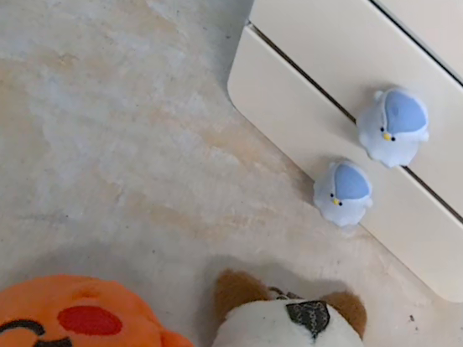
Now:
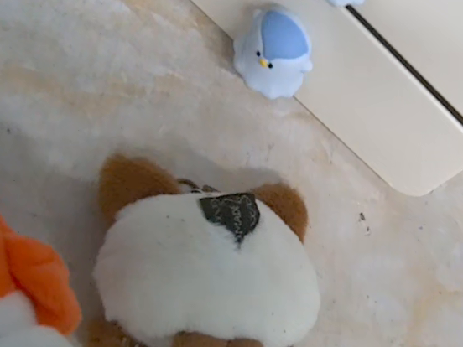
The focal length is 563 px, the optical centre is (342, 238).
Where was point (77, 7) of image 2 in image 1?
[203, 161]
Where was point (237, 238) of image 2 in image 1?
[313, 335]
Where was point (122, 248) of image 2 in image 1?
[230, 340]
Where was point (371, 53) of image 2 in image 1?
[418, 194]
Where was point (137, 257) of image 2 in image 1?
out of view
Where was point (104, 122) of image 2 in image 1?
[218, 245]
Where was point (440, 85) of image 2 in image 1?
out of view
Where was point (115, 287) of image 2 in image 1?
out of view
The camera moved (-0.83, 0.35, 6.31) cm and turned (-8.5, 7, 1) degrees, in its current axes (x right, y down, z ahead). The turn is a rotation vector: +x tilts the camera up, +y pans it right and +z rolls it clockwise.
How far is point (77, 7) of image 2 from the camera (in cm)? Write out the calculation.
Match in image 1: (203, 161)
Lens distortion: small, but non-square pixels can throw off triangulation
Depth ≈ 22.0 cm
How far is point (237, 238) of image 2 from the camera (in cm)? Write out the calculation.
Match in image 1: (313, 335)
Lens distortion: small, but non-square pixels can throw off triangulation
Depth ≈ 17.9 cm
